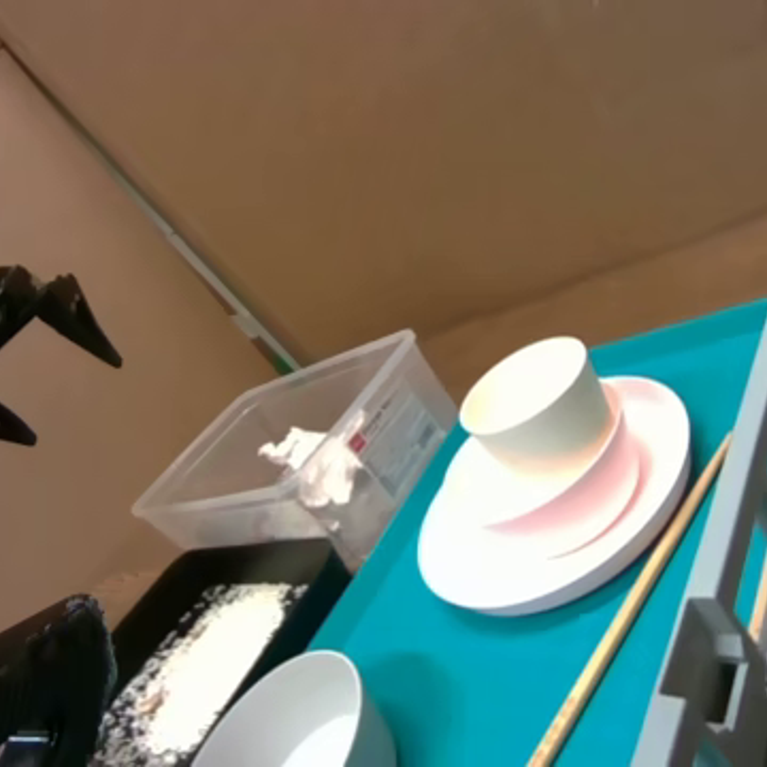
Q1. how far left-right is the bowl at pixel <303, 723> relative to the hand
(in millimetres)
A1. Left 77mm.

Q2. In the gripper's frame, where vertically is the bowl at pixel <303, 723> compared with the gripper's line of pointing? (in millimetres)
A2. Down 265mm.

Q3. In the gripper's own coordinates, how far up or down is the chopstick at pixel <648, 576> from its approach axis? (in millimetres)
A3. Down 153mm.

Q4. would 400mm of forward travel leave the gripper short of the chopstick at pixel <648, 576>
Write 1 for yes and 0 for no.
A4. 0

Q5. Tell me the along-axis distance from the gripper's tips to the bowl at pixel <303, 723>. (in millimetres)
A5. ~200mm.

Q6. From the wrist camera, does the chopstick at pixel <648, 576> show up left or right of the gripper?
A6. Right.

